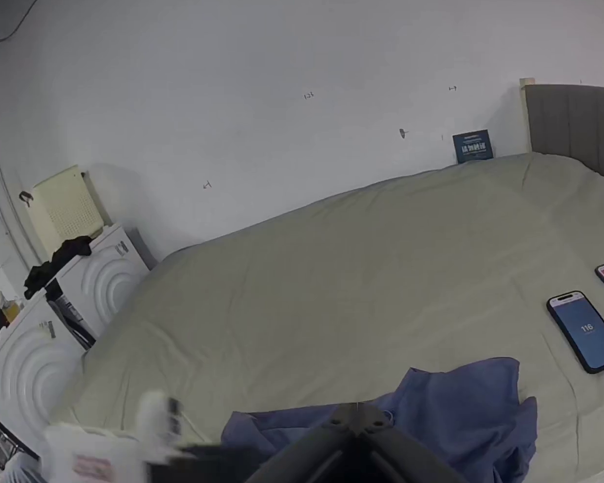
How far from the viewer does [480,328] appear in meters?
0.333

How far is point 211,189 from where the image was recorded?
141.1 centimetres

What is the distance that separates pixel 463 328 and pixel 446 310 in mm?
51

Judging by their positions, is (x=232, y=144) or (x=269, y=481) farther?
(x=232, y=144)

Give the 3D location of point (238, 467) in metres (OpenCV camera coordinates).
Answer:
(-0.058, 0.164, 0.160)

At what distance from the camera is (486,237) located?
509 mm

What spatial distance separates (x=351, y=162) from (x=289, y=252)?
60.1cm

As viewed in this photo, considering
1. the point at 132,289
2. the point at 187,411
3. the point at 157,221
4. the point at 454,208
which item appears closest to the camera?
the point at 187,411

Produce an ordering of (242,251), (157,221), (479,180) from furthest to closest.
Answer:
(157,221), (242,251), (479,180)

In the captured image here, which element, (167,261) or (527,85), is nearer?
(527,85)

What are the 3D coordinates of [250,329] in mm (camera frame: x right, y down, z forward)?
(-115, 184, 570)

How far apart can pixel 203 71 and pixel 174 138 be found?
1.183 ft

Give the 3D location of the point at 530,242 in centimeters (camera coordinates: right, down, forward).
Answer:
(45.3, -1.6, 42.7)

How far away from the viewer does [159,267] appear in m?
1.393

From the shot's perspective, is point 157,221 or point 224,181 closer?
point 224,181

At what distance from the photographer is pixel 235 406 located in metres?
0.398

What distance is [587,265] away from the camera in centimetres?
30.9

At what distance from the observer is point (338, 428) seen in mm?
77

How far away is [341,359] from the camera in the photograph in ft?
1.314

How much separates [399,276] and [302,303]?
0.685 feet

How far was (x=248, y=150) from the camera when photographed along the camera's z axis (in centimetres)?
128.7

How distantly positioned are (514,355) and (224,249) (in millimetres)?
1066

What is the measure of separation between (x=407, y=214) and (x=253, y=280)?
474 millimetres
